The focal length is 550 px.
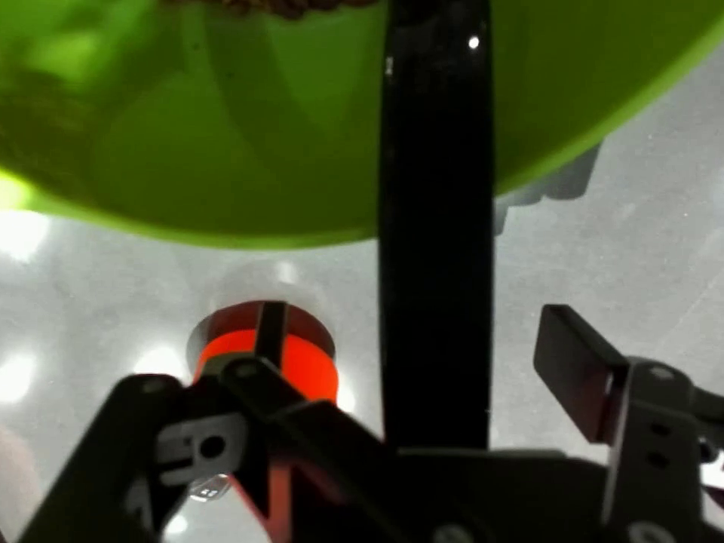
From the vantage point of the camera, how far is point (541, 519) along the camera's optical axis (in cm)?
8.5

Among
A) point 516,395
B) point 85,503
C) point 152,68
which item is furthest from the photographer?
point 516,395

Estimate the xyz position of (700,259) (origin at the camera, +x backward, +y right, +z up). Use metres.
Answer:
(-0.232, 0.134, 0.005)

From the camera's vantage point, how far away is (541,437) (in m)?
0.283

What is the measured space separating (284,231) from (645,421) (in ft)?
0.243

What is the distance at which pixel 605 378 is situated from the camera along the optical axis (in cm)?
13.5

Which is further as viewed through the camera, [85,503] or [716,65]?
[716,65]

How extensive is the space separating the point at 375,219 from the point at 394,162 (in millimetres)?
13

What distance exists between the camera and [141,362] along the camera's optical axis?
9.36 inches

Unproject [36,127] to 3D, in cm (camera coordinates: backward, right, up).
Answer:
(-11.5, -7.1, 3.1)

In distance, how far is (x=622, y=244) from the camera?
225 mm

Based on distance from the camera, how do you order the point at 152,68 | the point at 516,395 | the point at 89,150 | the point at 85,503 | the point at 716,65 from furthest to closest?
the point at 516,395 → the point at 716,65 → the point at 152,68 → the point at 89,150 → the point at 85,503

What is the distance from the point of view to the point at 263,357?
0.126m

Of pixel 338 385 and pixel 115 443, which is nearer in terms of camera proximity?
pixel 115 443

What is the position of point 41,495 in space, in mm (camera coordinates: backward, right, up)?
(-282, -171, -120)

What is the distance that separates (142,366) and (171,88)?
5.44 inches

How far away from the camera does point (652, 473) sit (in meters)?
0.087

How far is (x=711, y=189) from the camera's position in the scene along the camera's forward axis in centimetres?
21.5

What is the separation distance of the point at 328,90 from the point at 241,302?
0.333ft

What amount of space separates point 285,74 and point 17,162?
80mm

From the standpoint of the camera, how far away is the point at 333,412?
9.7 centimetres

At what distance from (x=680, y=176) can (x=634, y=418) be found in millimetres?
142

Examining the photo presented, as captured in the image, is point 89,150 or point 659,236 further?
point 659,236
